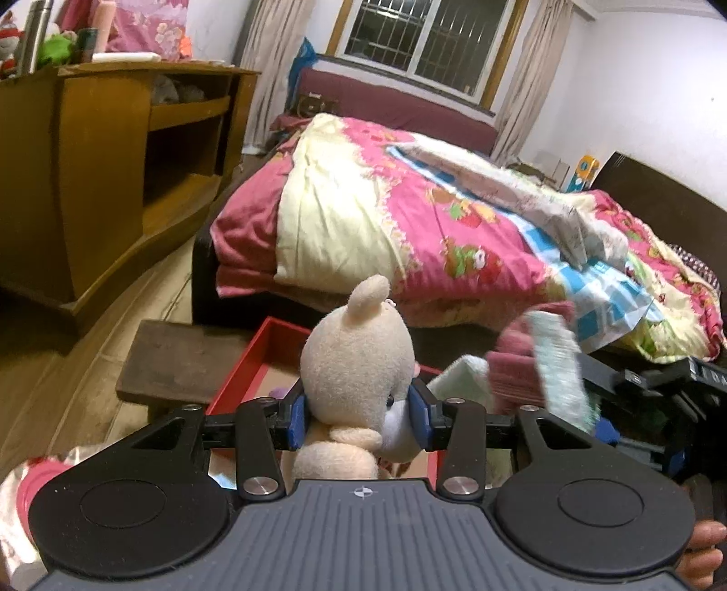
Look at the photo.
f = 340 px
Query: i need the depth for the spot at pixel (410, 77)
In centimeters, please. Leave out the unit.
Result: 238.4
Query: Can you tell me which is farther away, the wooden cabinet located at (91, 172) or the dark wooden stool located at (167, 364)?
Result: wooden cabinet
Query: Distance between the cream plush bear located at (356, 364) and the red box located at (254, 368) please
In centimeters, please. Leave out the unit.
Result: 35.4
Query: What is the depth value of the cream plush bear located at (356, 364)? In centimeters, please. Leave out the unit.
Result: 11.4
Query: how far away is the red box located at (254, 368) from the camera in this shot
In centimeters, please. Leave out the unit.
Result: 43.2
